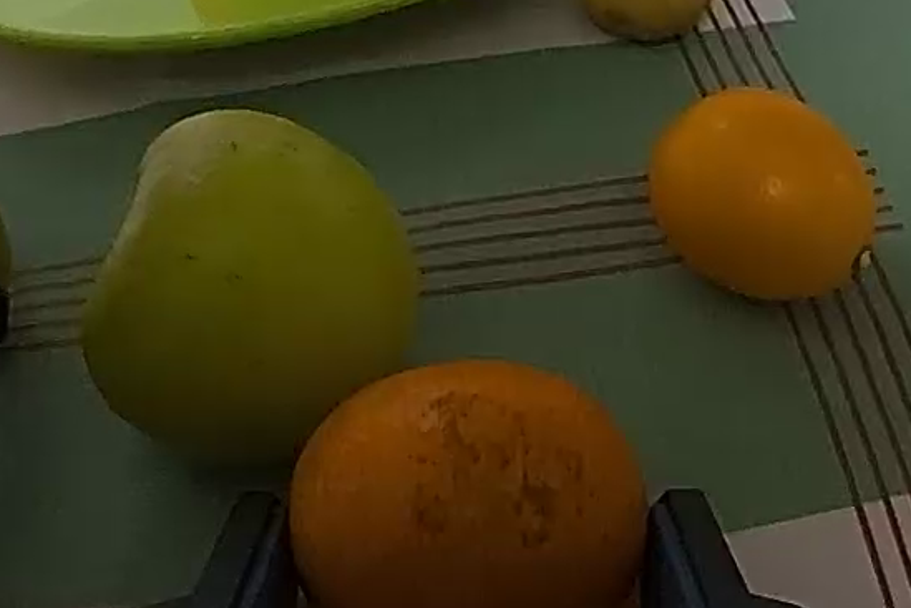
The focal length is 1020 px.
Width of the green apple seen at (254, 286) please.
4.2 cm.
